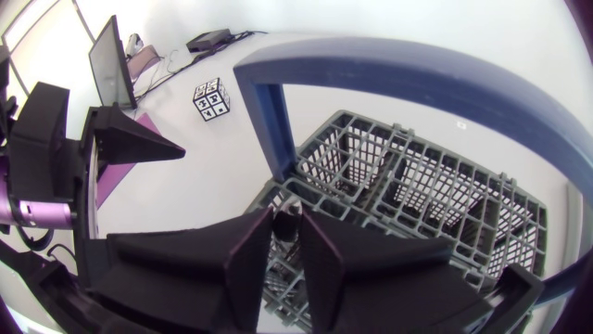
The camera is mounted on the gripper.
| the metal utensil @ (288, 221) z-depth | 9.9 centimetres |
| distance camera to the spot at (173, 80) | 69.0 centimetres |
| farther from viewpoint the spot at (355, 269) vs the marker cube @ (211, 100) | the marker cube @ (211, 100) |
| depth to the spot at (421, 33) | 40.4 centimetres |
| Euclidean distance the metal utensil @ (288, 221) to the marker cube @ (211, 100) | 36.8 centimetres |
| depth to the spot at (255, 20) | 72.8 centimetres |
| the spot at (420, 160) camera depth | 12.7 centimetres |
